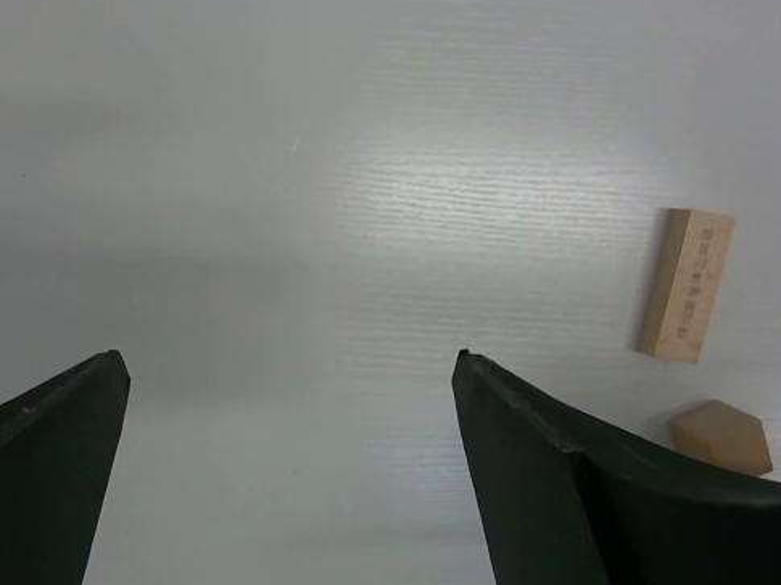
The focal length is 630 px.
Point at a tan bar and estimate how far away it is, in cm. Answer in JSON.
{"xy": [686, 284], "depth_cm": 30.6}
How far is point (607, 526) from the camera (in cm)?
7.3
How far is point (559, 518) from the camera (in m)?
0.087
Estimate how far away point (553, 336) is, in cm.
31.9
